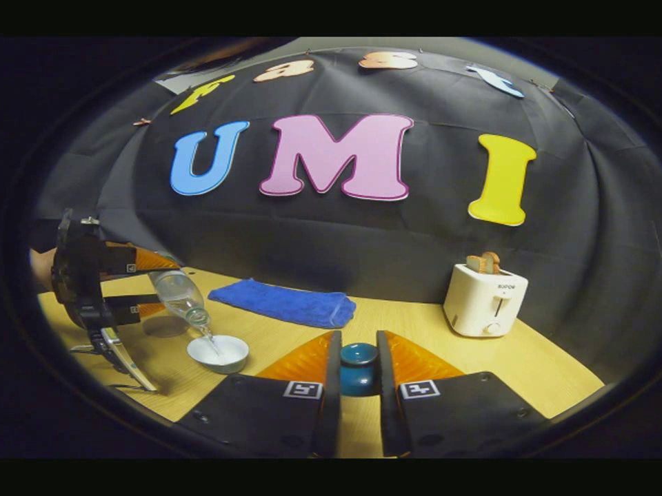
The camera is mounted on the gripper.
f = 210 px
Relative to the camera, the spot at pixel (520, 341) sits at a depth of 23.8 centimetres.
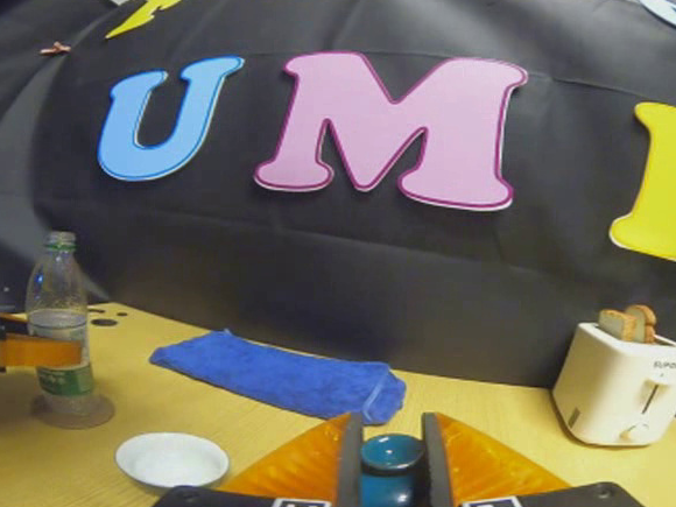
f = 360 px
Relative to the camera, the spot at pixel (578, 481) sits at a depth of 19.9 centimetres.
